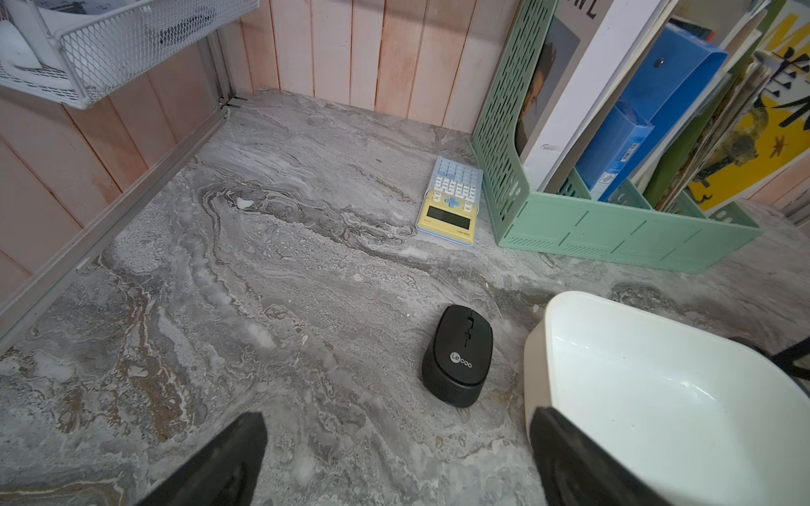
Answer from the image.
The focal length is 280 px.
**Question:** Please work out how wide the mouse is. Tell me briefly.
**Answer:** The width of the mouse is 55 mm.

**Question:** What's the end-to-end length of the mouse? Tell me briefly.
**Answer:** The span of the mouse along its longest direction is 87 mm.

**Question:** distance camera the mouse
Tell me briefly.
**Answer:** The z-distance from the camera to the mouse is 250 mm.

